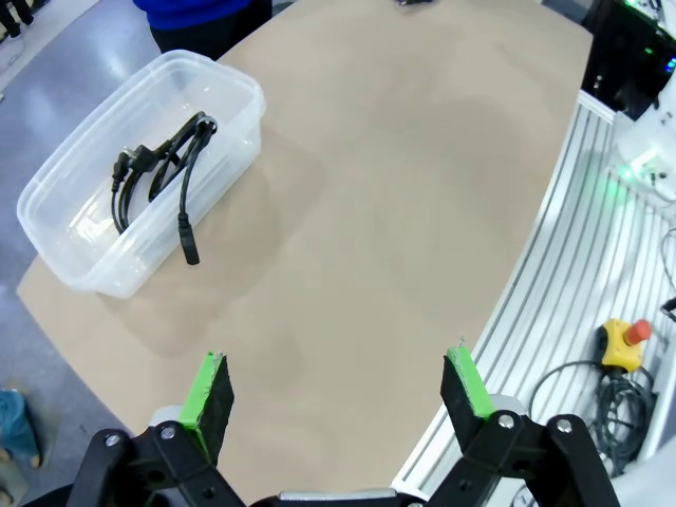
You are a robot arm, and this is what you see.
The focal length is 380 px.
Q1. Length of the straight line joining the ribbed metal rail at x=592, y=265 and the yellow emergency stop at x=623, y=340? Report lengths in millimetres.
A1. Straight line: 172 mm.

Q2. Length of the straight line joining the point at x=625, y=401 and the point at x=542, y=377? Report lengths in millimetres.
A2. Straight line: 199 mm.

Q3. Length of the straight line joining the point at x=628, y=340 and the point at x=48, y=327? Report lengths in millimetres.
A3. Straight line: 909 mm.

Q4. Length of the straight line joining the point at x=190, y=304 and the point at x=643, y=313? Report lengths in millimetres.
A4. Straight line: 815 mm.

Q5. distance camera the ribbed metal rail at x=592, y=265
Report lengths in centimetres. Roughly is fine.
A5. It's 63 cm away.

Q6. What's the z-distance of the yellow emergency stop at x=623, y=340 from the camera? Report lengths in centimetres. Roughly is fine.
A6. About 51 cm.

